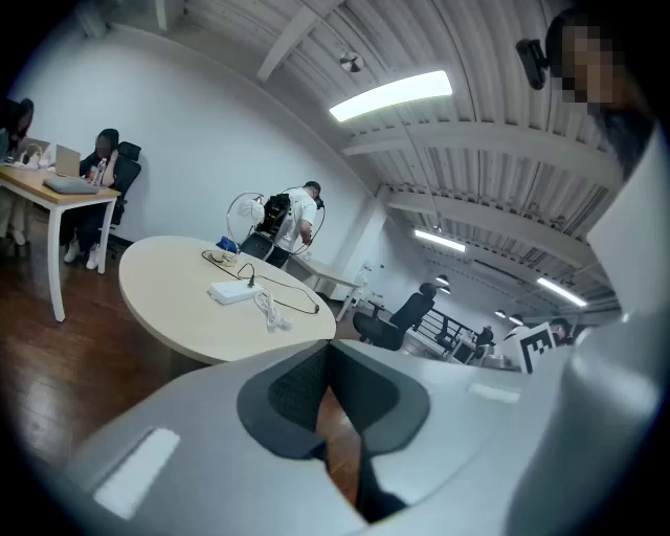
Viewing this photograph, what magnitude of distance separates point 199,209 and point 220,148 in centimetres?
75.9

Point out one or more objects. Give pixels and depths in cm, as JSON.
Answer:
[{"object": "strip", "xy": [231, 293], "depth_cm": 44.1}]

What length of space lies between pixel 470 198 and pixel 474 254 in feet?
7.581

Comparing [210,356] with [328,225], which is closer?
[210,356]

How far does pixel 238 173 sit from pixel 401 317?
2.516 metres

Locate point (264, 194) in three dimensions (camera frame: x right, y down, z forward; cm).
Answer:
(-89.9, -94.8, 188.0)

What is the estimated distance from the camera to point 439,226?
9.105 feet

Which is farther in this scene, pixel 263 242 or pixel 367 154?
pixel 367 154

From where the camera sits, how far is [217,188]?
4.903 feet

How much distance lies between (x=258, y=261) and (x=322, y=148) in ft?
7.102

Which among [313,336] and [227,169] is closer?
[313,336]

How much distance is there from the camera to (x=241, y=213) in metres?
0.638

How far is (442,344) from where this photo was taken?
277.1 cm

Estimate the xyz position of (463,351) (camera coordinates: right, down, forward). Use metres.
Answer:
(2.504, 1.639, 2.306)

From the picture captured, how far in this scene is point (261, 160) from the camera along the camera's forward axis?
66.50 inches

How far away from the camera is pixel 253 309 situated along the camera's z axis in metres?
0.483

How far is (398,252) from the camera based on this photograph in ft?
15.319

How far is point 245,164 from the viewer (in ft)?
5.224
